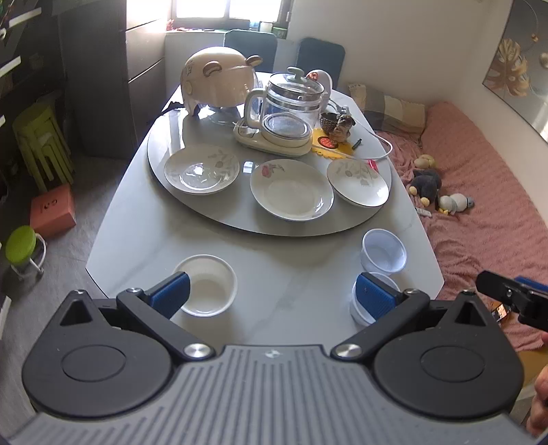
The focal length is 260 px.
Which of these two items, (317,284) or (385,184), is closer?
(317,284)

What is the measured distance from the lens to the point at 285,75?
635mm

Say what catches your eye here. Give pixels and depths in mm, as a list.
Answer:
- table (137, 212): 549 mm
- grey turntable (240, 219): 568 mm

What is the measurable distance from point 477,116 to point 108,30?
8.660 feet

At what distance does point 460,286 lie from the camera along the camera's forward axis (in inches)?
39.11

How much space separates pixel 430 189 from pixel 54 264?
230.1 centimetres

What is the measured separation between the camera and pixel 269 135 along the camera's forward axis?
70.2cm

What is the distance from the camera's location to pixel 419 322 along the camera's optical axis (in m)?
0.08

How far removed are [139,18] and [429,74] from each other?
219.7cm

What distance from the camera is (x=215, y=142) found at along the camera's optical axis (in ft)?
2.40

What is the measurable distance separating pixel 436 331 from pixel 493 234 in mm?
1626

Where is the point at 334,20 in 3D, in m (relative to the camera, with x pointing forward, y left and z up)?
(1.427, -0.437, 1.422)

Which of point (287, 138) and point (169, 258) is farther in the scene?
point (287, 138)

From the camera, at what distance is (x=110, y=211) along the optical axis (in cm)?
53.7

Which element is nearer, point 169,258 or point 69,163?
point 169,258

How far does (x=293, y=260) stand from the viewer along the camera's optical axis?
1.790 feet

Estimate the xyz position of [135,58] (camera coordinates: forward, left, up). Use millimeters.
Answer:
(1196, 853, 977)

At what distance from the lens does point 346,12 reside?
1.37 meters
